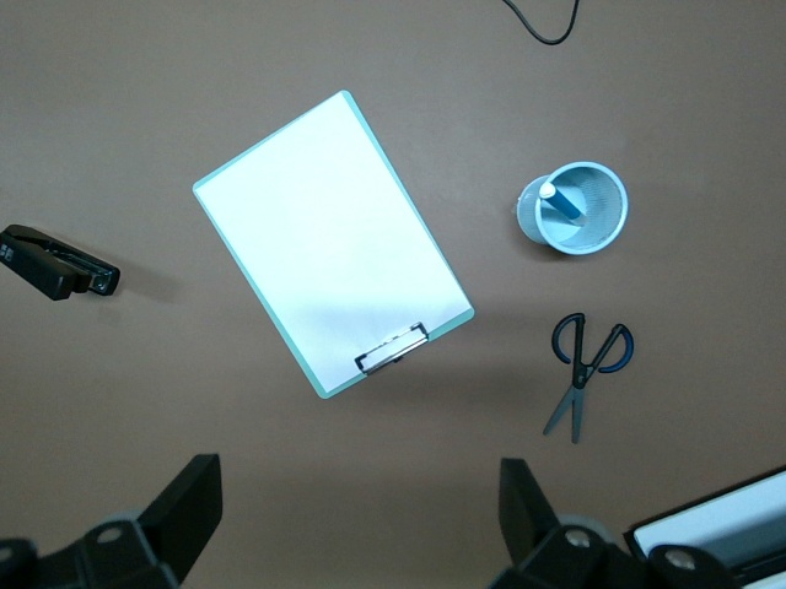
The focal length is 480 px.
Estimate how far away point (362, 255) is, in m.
0.573
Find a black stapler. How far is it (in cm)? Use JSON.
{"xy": [62, 270], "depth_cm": 51.1}
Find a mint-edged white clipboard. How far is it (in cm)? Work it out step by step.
Pixel: (312, 211)
Edges: (269, 138), (396, 358)
Size in pixels = √((396 − 269)² + (358 − 138)²) = 254 px
Actual size ≈ 30.4 cm
Depth = focal length × actual size / size in pixels = 480 × 30.4 / 254 = 57.4 cm
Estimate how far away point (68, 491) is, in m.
0.637
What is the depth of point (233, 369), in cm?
60.2
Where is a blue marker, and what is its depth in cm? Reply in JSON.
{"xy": [549, 193], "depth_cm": 44.1}
